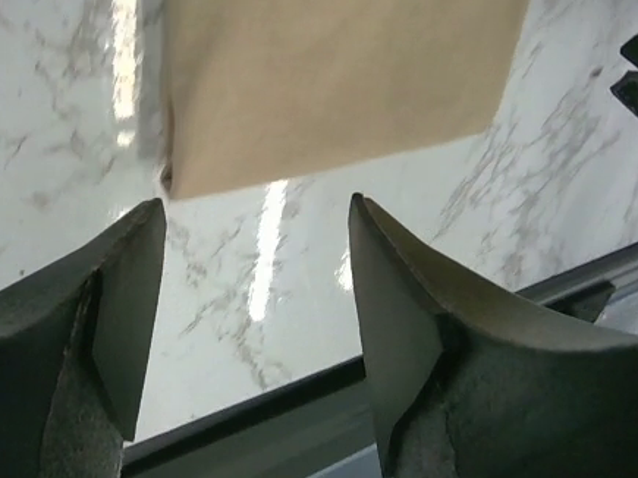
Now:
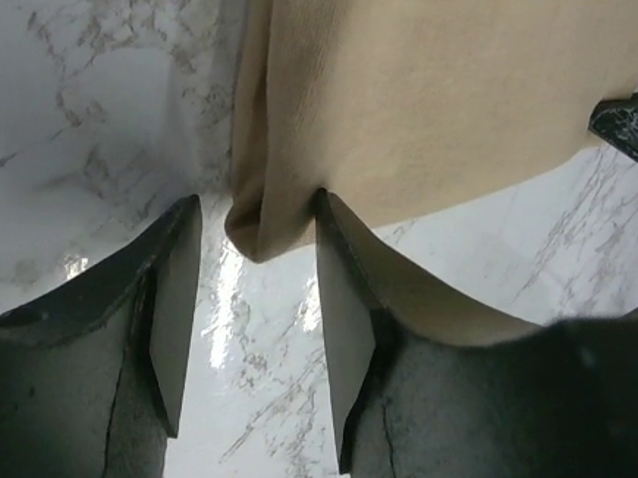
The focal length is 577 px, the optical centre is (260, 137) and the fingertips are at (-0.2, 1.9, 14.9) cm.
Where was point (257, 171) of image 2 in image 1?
[176, 146]
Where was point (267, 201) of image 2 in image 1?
[176, 165]
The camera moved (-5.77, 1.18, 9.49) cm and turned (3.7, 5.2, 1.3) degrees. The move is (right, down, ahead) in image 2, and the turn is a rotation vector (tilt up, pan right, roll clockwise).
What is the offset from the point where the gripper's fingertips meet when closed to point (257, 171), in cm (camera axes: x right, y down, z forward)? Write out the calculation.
Same point in image 1: (176, 146)
Lens distortion: small
With the camera's turn undone = (176, 146) rotated by (-3.7, -5.2, -1.3) degrees = (122, 186)
Shift in x = 122 - 257 = -135 px
Pixels from centre = 122 - 260 = -138 px
Depth = (focal length · move right - pixels from centre · move ahead) / shift = (577 · (-5.77) - (-138) · 9.49) / (-135) = (-3329.29 - (-1309.62)) / (-135) = -2019.67 / (-135) = 15.0 cm
Right of the camera = (x - centre x) · depth / focal length = (257 - 260) · 15.0 / 577 = -0.1 cm
Down from the camera = (y - centre y) · depth / focal length = (171 - 137) · 15.0 / 577 = 0.9 cm
From the fingertips = (right, down, depth) - fingertips = (-0.1, 0.9, 15.0) - (-0.2, 1.9, 14.9) = (0.1, -1.0, 0.1) cm
Between the fingers? maybe
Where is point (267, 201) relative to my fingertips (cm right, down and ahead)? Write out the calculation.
Same point in image 1: (176, 165)
Lens distortion: small
With the camera's turn undone = (176, 165) rotated by (-3.7, -5.2, -1.3) degrees = (122, 206)
Shift in x = 122 - 267 = -145 px
Pixels from centre = 122 - 260 = -138 px
Depth = (focal length · move right - pixels from centre · move ahead) / shift = (577 · (-5.77) - (-138) · 9.49) / (-145) = (-3329.29 - (-1309.62)) / (-145) = -2019.67 / (-145) = 13.9 cm
Right of the camera = (x - centre x) · depth / focal length = (267 - 260) · 13.9 / 577 = 0.2 cm
Down from the camera = (y - centre y) · depth / focal length = (201 - 137) · 13.9 / 577 = 1.5 cm
From the fingertips = (right, down, depth) - fingertips = (0.2, 1.5, 13.9) - (-0.2, 1.9, 14.9) = (0.4, -0.4, -1.0) cm
Between the fingers? yes
